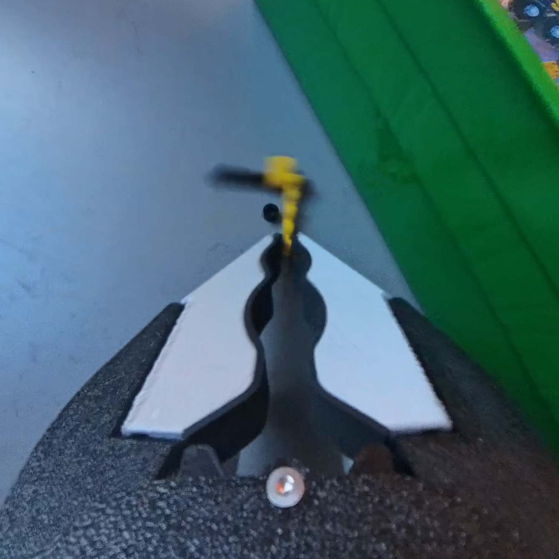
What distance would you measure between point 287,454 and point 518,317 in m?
0.098

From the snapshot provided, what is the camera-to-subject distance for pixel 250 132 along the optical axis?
0.166 m

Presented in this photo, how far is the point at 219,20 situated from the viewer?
0.178 metres

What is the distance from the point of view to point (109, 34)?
17.1cm

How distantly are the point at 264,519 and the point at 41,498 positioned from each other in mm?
36

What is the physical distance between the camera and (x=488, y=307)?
10.3 centimetres

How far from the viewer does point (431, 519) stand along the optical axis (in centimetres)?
4.9

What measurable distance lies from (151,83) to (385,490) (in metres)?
0.191

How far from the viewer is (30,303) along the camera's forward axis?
0.142 m

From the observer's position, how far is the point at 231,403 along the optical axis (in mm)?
69

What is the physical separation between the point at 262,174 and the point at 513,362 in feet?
0.412

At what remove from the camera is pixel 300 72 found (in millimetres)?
163

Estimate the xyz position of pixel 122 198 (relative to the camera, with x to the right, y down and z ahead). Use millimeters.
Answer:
(-71, -37, 154)

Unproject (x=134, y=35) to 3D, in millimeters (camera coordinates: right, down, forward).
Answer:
(-74, -126, 172)

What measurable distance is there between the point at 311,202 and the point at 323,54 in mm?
60

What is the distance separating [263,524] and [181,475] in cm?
1.8

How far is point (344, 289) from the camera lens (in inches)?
3.96

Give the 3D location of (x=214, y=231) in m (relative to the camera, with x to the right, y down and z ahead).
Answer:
(-0.029, -0.023, 0.155)
